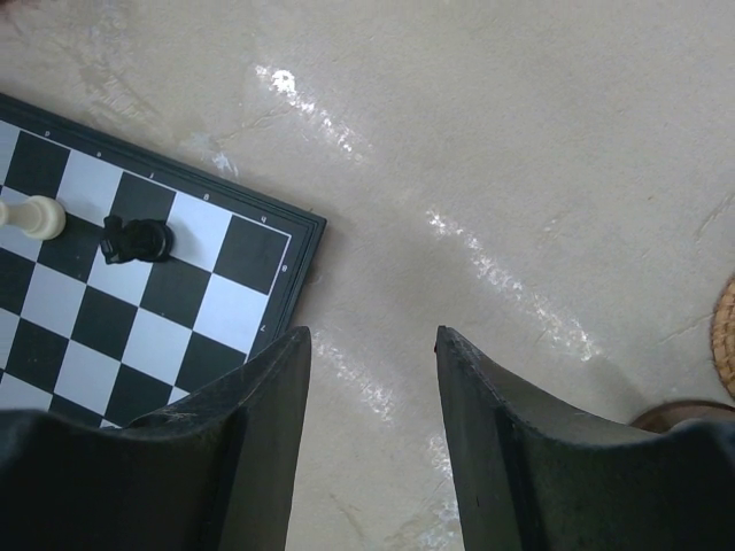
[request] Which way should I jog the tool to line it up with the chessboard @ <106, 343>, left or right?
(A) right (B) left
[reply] (B)
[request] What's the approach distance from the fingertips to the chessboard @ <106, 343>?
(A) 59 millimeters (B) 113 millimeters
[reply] (A)
